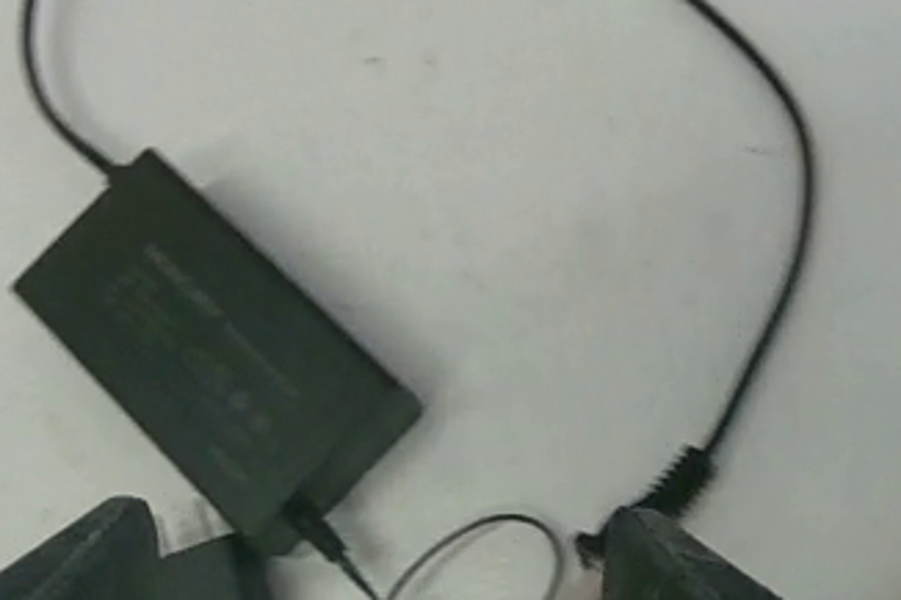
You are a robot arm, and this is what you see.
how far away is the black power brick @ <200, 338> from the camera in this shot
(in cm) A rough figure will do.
The black power brick @ <200, 338> sits about 32 centimetres away.
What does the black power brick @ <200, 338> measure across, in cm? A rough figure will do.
Maybe 6 centimetres.
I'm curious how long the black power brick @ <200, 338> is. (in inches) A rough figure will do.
Approximately 4 inches.
